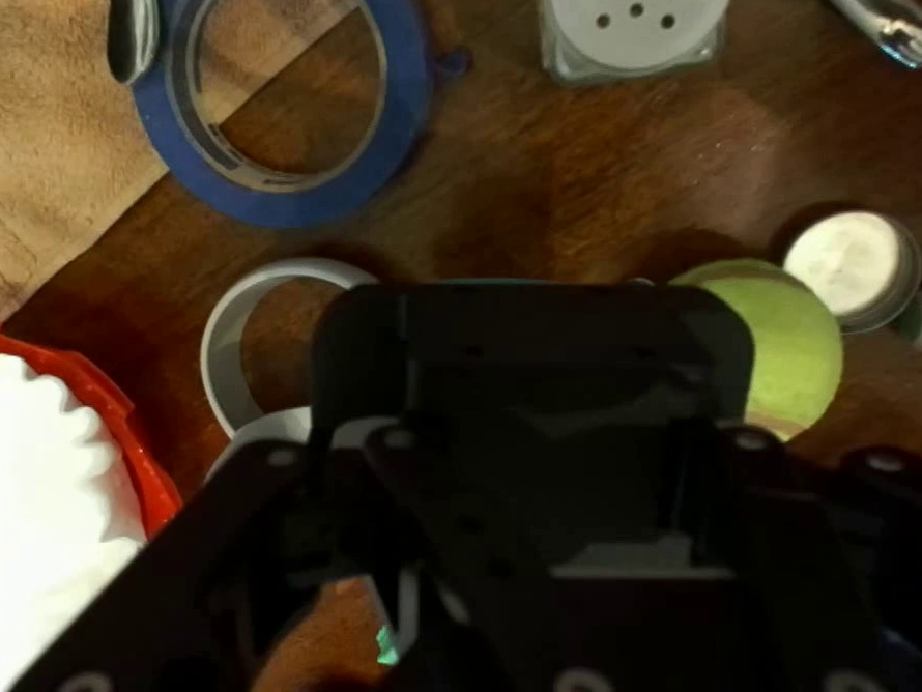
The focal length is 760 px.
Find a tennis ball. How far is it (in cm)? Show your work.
Location: (786, 315)
Endpoints: (732, 260), (817, 419)
Span in the image = √((817 - 732)² + (419 - 260)²) = 180 px
Physical span ≈ 5.5 cm
Distance = focal length × physical span / span in the image = 760 × 5.5 / 180 = 23.2 cm
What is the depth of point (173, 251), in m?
0.33
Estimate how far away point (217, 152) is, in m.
0.29
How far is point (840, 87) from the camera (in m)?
0.26
